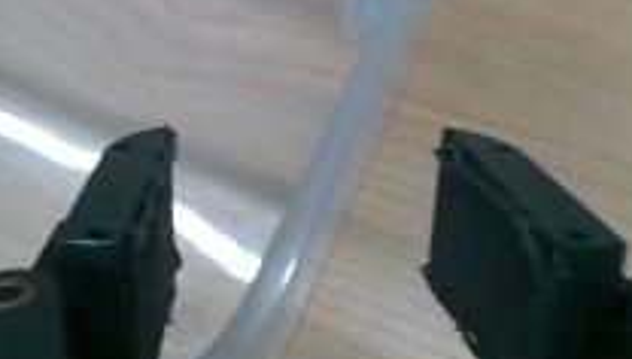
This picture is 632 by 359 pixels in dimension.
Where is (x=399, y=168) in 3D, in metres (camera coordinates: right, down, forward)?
(0.025, -0.004, 0.206)

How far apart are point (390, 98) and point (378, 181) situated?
0.029 meters

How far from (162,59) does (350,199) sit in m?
0.081

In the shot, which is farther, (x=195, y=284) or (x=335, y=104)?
(x=335, y=104)

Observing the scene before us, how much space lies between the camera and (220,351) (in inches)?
7.28

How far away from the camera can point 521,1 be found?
0.229 meters

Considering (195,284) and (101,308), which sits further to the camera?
(195,284)

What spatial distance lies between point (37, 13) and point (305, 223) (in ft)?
0.414

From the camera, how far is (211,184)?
0.669ft

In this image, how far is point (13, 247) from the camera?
0.196 meters

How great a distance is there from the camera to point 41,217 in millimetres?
200

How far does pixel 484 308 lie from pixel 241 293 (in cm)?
11.2

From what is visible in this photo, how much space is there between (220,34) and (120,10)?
3.9 cm

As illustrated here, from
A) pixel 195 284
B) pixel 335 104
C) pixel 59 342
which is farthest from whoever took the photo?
pixel 335 104

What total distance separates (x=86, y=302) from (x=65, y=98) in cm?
16.1

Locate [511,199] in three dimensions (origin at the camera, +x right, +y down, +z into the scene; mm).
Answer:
(24, 2, 84)

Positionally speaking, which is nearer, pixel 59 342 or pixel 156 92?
pixel 59 342

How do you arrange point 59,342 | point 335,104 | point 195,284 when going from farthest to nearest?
point 335,104 > point 195,284 > point 59,342

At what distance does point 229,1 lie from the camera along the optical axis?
231 millimetres

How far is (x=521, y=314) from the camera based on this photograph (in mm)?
80

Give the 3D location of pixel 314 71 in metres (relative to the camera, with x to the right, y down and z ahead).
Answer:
(-0.001, -0.036, 0.219)

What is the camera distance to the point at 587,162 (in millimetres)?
207

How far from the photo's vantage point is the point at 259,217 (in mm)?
200
